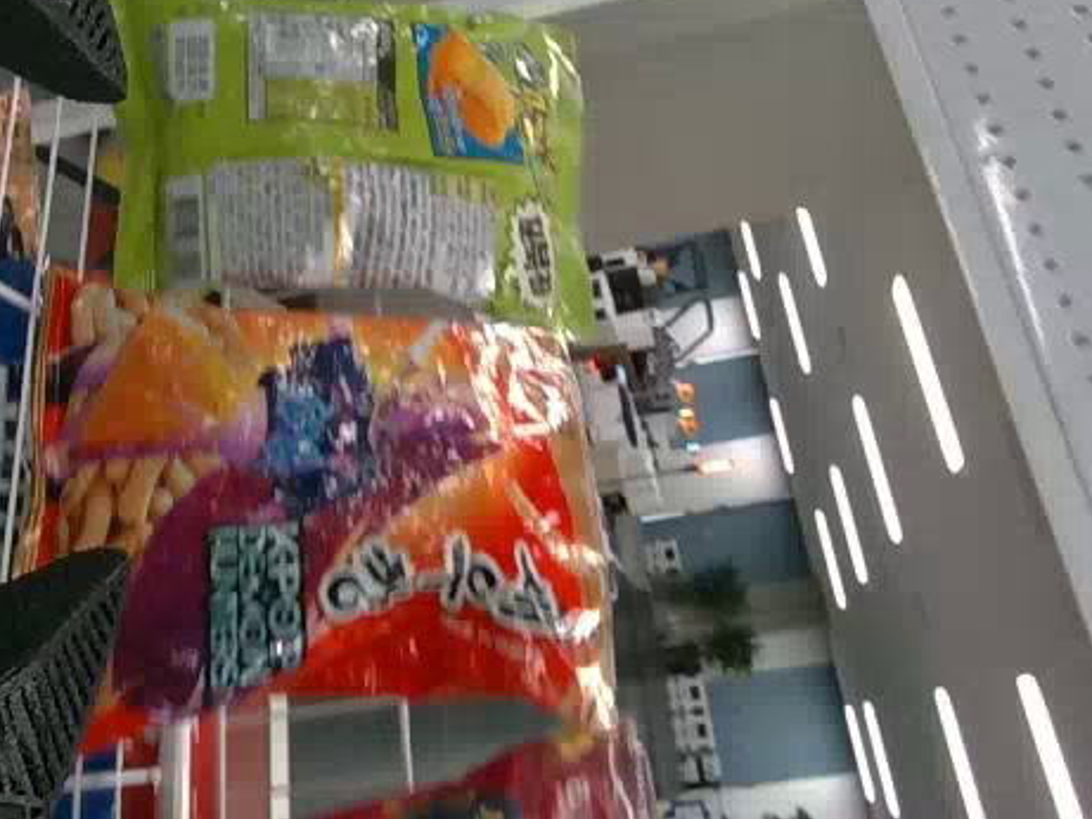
Based on this photo, what's the distance between the green bag at (354, 150) and the orange-purple bag at (344, 519) in mm? Tell me briefly.

Approximately 160 millimetres.

The orange-purple bag at (344, 519) or the green bag at (354, 150): which one is farther away from the camera? Tell me briefly.

The green bag sits farther back.

What is the maximum extent of the green bag at (354, 150) in mm? Tell me briefly.

Probably 215 millimetres.

